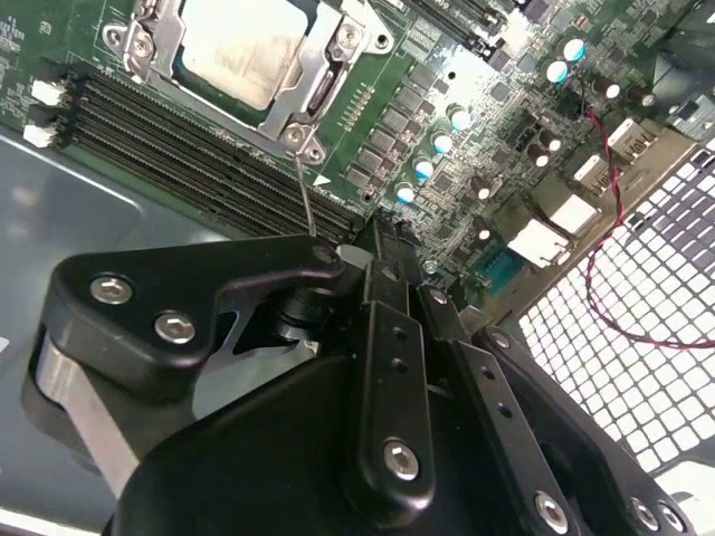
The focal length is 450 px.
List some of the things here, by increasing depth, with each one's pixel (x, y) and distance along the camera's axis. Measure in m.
- metal mesh grille: [654, 277], 0.154 m
- metal cpu socket bracket: [149, 47], 0.175 m
- black memory slot: [153, 113], 0.194 m
- black memory slot: [241, 187], 0.213 m
- green circuit board: [441, 197], 0.214 m
- black memory slot: [273, 225], 0.224 m

